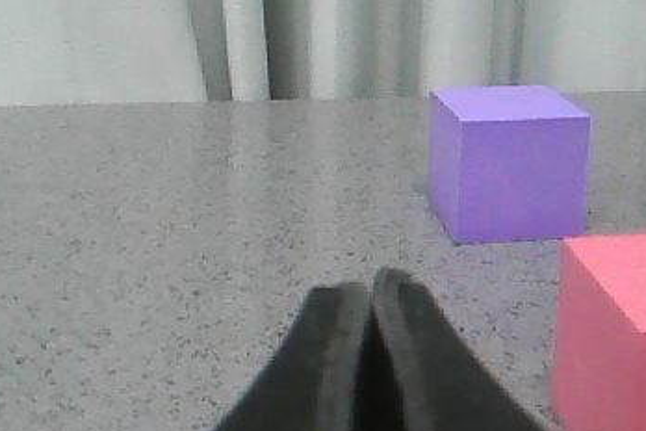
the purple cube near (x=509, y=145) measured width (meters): 0.077
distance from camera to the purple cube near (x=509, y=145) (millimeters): 411
